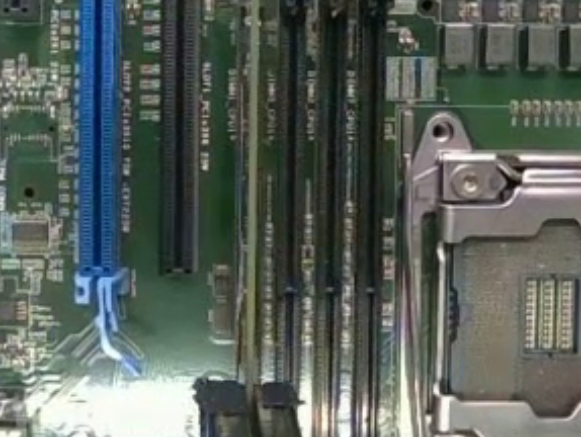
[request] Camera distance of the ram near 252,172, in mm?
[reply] Its depth is about 205 mm.
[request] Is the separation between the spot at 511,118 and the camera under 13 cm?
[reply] No.
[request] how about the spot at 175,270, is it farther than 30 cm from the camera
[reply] No.
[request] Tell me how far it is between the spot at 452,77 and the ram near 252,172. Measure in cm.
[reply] They're about 5.7 cm apart.
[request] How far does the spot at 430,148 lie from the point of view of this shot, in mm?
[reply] 208 mm or so.
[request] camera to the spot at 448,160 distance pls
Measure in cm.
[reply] It's 20.6 cm away.
